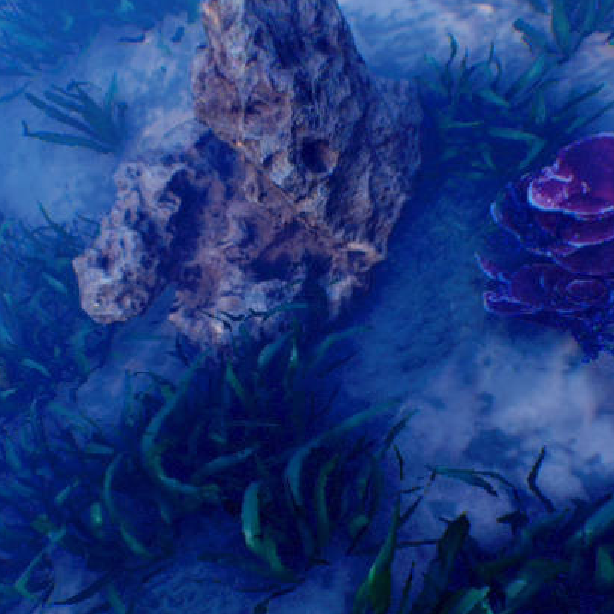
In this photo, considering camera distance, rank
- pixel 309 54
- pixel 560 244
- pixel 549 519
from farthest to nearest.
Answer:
pixel 560 244 > pixel 309 54 > pixel 549 519

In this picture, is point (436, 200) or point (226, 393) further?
point (436, 200)

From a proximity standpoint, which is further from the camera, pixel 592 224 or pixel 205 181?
pixel 205 181

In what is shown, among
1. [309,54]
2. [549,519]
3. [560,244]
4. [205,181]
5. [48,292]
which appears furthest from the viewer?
[48,292]

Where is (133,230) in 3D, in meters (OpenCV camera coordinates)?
(-1.70, -0.72, 4.76)

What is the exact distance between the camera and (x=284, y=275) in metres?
5.30

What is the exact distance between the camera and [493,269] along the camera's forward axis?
4.83m

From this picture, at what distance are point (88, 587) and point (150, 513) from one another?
761 millimetres

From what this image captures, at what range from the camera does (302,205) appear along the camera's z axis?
167 inches

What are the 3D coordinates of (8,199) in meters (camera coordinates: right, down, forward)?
(-4.40, -1.54, 7.15)

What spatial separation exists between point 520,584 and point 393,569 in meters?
0.86

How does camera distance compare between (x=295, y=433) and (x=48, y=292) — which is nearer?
(x=295, y=433)

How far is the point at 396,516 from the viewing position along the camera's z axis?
261cm

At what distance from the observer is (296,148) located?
13.2 ft

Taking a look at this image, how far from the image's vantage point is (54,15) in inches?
279

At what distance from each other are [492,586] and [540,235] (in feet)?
9.08

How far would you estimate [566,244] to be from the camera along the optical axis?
4.27m

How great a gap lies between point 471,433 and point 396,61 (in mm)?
4206

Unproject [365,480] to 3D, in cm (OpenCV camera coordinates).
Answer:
(45, 137, 361)

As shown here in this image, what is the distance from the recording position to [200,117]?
4.44m

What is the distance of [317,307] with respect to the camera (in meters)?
4.93

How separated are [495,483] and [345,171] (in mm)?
2965

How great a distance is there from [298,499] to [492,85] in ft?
14.3
